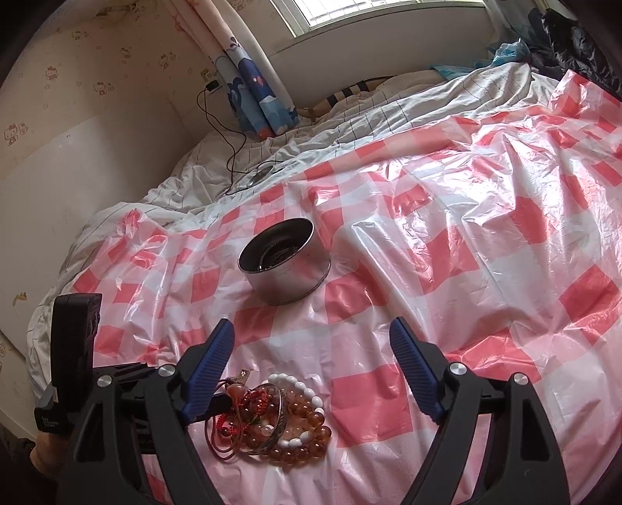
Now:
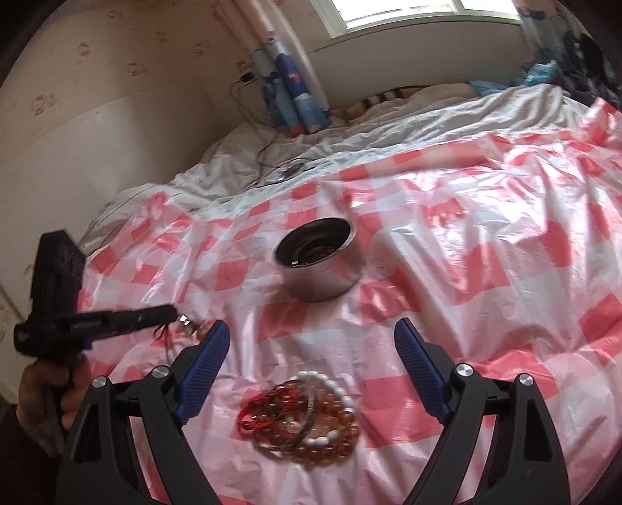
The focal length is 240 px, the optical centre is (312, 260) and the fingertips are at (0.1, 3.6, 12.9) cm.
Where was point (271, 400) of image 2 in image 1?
[246, 405]
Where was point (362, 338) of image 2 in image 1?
[329, 337]
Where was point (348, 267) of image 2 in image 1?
[311, 267]
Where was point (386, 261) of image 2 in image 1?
[349, 256]
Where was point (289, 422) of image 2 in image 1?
[264, 425]
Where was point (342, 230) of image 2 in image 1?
[305, 229]
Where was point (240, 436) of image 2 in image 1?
[220, 443]
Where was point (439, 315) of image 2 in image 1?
[404, 307]
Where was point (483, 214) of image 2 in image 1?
[448, 198]
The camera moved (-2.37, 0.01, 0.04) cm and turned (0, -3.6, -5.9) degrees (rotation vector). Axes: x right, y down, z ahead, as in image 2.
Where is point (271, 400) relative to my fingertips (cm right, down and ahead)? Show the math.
Same point in image 1: (246, 405)
Lens distortion: too large to triangulate
Estimated depth ~ 17.1 cm
Right of the camera ~ -3.4 cm
Down from the camera ~ 11.5 cm
Offset = (right, down, depth) - fingertips = (-3.4, 11.5, 17.1) - (0.1, 3.6, 12.9) = (-3.5, 7.9, 4.2) cm
Would closing now pinch that exact spot? no
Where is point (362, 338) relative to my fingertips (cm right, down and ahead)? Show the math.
Same point in image 1: (329, 337)
Lens distortion: too large to triangulate
Estimated depth ~ 19.3 cm
Right of the camera ~ 4.3 cm
Down from the camera ~ 6.6 cm
Offset = (right, down, depth) - fingertips = (4.3, 6.6, 19.3) - (0.1, 3.6, 12.9) = (4.2, 3.0, 6.4) cm
Would closing now pinch that exact spot? no
